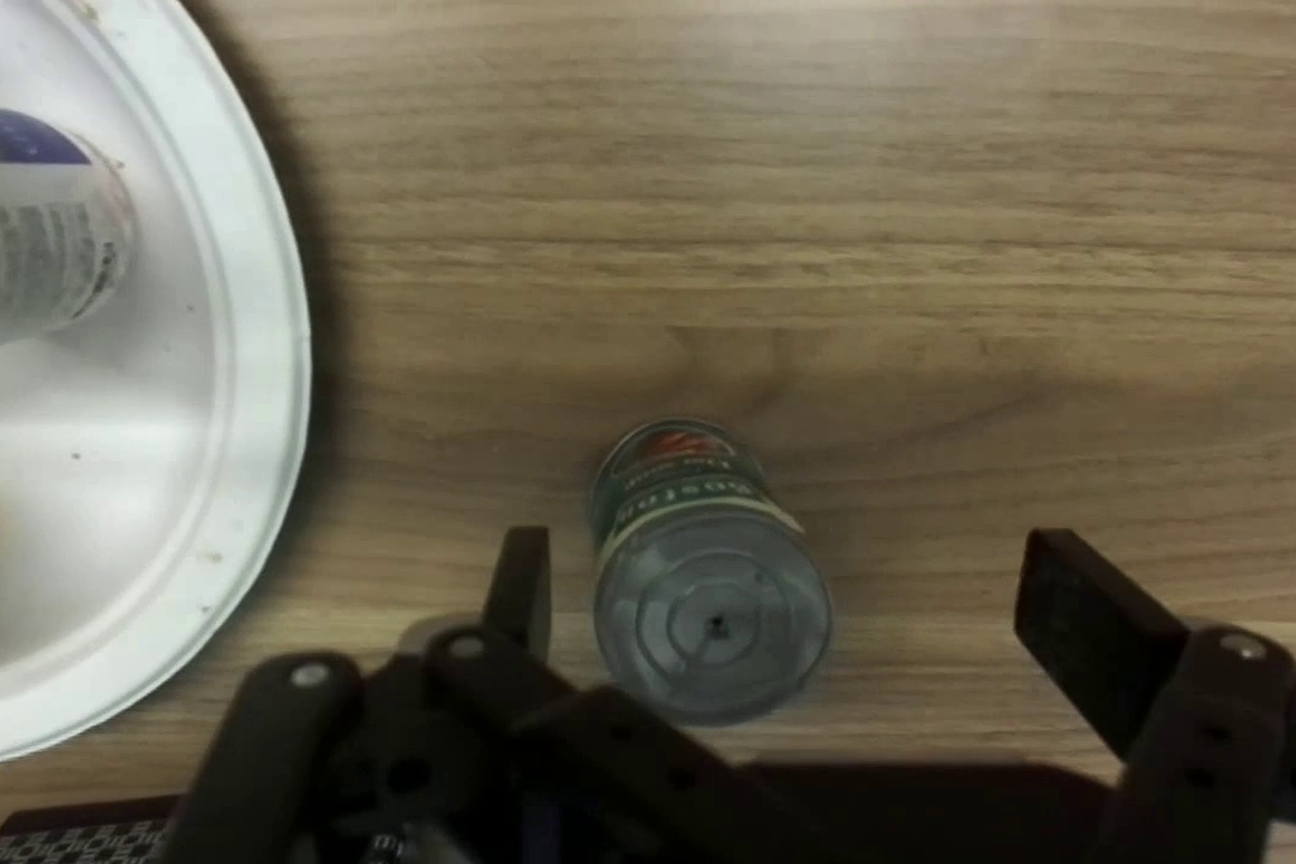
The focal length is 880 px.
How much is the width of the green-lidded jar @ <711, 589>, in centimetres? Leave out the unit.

4.1

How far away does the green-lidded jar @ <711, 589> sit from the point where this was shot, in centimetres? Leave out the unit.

16.1

